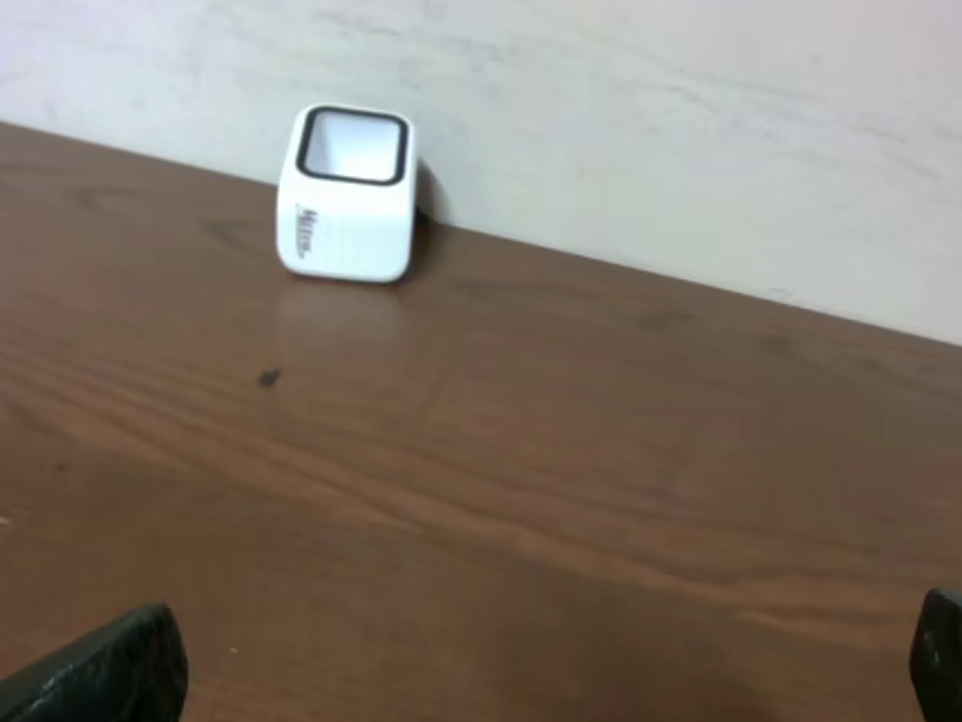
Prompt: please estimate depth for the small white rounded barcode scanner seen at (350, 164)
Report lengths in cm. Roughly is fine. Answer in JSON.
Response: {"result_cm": 49}

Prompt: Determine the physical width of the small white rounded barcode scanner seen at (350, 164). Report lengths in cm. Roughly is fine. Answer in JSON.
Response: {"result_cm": 8}

